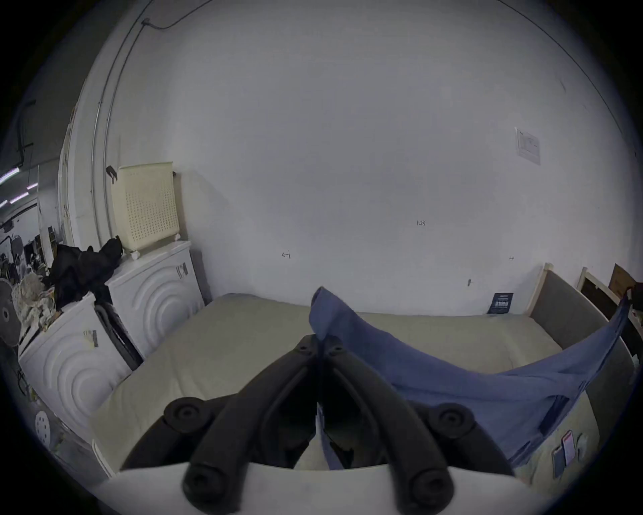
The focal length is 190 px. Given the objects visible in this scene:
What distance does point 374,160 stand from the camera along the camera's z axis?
714 millimetres

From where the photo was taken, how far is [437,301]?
0.870 meters

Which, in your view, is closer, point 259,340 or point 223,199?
point 259,340

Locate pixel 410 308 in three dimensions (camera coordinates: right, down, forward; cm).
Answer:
(46.3, 26.2, 91.2)

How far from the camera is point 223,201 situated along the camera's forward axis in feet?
3.042

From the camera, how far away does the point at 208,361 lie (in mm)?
580

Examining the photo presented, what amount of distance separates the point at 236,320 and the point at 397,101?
1.243 meters

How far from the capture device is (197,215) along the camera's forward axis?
3.264ft

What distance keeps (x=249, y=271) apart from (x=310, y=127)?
822 millimetres

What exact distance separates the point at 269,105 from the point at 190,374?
3.934 ft

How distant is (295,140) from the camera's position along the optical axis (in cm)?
74.4

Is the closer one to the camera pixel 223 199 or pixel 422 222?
pixel 422 222

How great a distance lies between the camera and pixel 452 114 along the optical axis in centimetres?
54.7

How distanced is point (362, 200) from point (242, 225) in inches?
24.62

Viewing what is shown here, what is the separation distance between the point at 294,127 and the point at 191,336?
1056 millimetres

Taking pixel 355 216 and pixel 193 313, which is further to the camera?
pixel 193 313

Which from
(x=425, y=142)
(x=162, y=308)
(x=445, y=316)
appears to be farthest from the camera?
(x=445, y=316)

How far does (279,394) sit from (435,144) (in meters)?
0.931

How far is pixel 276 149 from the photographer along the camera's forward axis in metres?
0.776

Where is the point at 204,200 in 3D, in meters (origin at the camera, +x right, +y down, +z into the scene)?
(-0.695, -0.341, 0.951)

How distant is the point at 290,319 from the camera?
2.894ft

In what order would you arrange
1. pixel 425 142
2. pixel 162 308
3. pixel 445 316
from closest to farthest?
pixel 425 142
pixel 162 308
pixel 445 316

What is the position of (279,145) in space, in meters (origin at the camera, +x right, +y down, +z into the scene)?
(-0.197, -0.523, 0.765)
